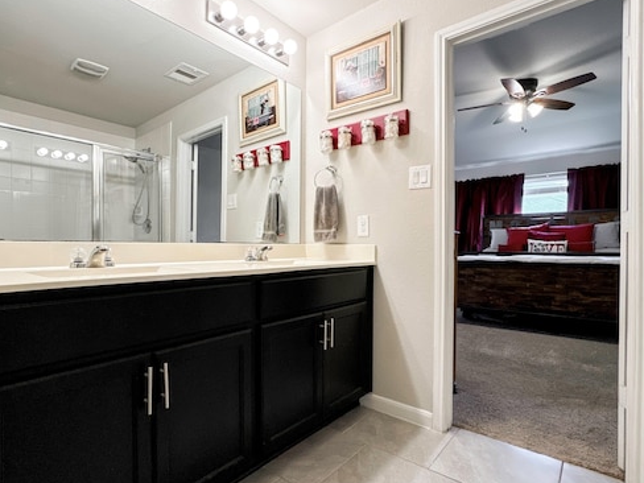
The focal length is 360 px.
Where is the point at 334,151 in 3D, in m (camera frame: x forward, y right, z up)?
(2.18, 0.07, 0.54)

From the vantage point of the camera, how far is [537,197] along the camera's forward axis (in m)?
6.41

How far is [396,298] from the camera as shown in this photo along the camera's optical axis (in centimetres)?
194

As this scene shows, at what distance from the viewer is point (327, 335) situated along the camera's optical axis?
167cm

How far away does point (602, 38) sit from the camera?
2822 mm

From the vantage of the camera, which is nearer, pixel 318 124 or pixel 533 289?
pixel 318 124

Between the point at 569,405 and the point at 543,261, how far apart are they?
2.27 meters

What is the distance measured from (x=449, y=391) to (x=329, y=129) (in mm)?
1588

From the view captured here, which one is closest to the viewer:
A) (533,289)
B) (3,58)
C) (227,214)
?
(3,58)

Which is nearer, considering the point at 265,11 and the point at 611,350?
the point at 265,11

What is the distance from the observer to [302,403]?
1.53 meters

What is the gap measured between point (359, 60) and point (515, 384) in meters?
2.24

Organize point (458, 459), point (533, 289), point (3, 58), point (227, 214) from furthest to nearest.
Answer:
point (533, 289) > point (227, 214) > point (458, 459) > point (3, 58)

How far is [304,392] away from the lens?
154 cm

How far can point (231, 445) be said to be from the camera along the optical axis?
1.22 m

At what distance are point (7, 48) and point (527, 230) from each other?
6.21 meters

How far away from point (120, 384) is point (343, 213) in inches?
58.6

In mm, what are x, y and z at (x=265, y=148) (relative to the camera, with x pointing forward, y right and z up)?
(2179, -343, 558)

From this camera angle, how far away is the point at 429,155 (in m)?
1.83

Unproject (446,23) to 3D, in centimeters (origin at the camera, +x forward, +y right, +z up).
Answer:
(181, 60, 106)

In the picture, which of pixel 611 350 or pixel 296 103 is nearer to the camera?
pixel 296 103

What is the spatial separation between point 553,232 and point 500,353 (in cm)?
321

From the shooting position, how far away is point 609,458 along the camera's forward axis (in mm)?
1544
